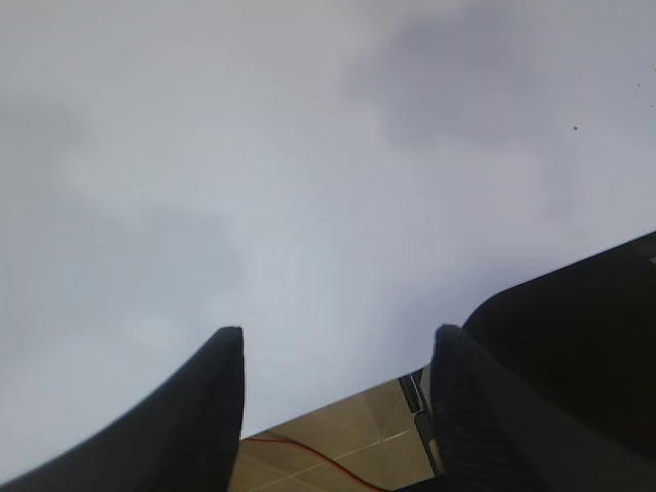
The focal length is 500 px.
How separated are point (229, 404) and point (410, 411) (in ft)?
3.277

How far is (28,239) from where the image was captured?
0.999 ft

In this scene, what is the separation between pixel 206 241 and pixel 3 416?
0.543 feet

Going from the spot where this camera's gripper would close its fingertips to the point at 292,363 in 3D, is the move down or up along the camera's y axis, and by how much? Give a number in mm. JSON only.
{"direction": "down", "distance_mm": 48}

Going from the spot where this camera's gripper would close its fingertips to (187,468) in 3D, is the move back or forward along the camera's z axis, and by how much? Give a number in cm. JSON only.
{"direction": "back", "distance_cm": 4.3}

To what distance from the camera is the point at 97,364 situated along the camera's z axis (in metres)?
0.305

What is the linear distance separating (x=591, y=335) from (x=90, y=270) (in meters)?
0.294

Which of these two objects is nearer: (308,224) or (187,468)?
(187,468)

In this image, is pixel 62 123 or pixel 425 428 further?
pixel 425 428

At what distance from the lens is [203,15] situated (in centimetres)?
29.3

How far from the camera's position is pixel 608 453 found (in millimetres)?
70

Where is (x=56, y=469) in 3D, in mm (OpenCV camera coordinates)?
(-35, 31, 65)

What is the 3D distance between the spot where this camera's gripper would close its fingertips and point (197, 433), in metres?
0.044

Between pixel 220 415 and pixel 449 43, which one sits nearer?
pixel 220 415

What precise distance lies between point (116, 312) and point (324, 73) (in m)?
0.187

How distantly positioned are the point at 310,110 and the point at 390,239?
8.8cm

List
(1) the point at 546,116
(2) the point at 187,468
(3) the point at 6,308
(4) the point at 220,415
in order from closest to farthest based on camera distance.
(2) the point at 187,468
(4) the point at 220,415
(1) the point at 546,116
(3) the point at 6,308

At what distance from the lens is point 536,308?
0.947 feet

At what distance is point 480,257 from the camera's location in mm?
290

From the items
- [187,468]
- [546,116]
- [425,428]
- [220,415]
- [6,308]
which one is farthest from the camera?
[425,428]

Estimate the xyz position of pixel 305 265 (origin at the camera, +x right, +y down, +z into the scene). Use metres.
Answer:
(-0.013, 0.022, 0.296)

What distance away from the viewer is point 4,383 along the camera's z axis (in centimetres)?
30.9

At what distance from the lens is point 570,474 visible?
6.4cm

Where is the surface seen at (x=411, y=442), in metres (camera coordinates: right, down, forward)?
(0.172, 0.442, 1.054)

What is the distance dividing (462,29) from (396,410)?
2.996 ft

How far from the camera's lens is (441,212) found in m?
0.290

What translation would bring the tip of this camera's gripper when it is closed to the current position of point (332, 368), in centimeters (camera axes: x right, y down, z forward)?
(0.0, 5.0, 17.7)
